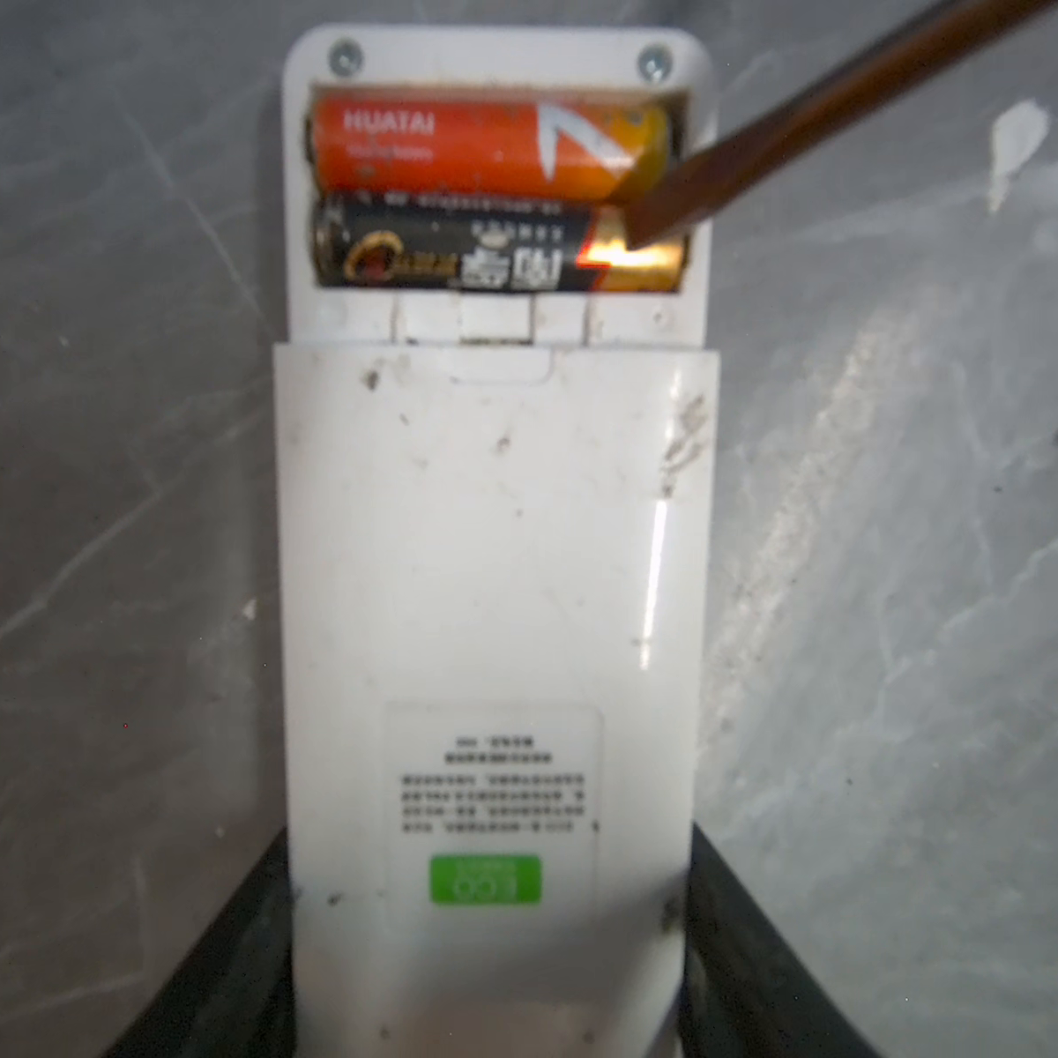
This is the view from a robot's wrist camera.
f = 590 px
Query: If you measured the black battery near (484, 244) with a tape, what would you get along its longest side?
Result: Roughly 4.5cm.
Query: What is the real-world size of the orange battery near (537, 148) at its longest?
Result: Roughly 4.3cm.
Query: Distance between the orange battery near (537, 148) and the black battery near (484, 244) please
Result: Roughly 1.2cm.
